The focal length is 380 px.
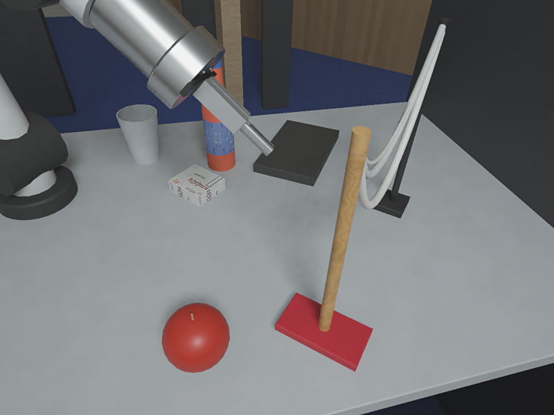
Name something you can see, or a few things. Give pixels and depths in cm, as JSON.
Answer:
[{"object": "cup", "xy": [140, 132], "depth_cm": 76.0}, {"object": "box", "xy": [197, 185], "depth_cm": 72.6}]

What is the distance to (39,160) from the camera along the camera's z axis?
2.121 feet

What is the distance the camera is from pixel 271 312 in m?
0.546

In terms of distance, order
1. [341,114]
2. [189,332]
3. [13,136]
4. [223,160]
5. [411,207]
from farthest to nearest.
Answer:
[341,114] > [223,160] > [411,207] > [13,136] > [189,332]

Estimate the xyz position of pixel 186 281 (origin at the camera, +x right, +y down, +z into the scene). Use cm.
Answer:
(-13.9, 11.5, 58.4)

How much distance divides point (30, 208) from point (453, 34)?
0.956 meters

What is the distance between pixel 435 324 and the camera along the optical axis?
53.8 cm

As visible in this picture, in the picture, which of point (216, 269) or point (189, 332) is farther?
point (216, 269)

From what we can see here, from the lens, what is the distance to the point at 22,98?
234.8cm

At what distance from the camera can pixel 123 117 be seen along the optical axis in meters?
0.787

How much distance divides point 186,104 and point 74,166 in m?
1.957

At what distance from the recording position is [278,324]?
514mm

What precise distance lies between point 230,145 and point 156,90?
1.333 ft

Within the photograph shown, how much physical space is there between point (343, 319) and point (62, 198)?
54.0cm

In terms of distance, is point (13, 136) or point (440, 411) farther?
point (440, 411)

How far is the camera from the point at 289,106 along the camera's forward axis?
2.668m

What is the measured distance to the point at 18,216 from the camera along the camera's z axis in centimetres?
66.7

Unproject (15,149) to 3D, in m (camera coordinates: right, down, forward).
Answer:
(-0.424, -0.094, 0.614)
